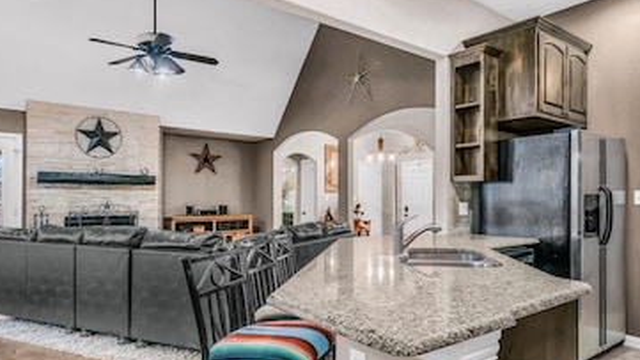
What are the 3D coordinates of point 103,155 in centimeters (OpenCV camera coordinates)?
(-333, -37, 704)

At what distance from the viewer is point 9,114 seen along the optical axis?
647 centimetres

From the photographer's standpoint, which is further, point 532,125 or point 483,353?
point 532,125

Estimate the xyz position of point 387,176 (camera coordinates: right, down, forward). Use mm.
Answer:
(1307, -57, 8662)

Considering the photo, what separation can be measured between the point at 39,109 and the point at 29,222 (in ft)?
5.27

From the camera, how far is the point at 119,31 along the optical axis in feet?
19.6

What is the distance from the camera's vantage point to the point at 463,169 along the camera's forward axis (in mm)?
3837

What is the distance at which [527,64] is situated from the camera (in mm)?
3481

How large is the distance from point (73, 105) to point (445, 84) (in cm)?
554

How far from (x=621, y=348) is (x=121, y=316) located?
411cm

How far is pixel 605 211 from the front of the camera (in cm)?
332

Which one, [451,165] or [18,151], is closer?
[451,165]

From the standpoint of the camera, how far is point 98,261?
3.94m

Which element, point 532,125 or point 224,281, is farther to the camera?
point 532,125

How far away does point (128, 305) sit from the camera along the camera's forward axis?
3801 mm

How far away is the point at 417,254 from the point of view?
2562 millimetres

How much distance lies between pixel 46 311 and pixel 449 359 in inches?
170

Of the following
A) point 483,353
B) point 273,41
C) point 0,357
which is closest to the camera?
point 483,353

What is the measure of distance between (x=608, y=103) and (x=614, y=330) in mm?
1852

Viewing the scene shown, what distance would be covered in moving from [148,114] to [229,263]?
602 cm

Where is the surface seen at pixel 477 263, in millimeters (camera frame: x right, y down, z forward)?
(830, 440, 2339)

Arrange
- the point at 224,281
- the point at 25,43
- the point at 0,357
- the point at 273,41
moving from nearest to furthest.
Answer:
the point at 224,281 < the point at 0,357 < the point at 25,43 < the point at 273,41

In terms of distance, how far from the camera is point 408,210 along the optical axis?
8.36 meters
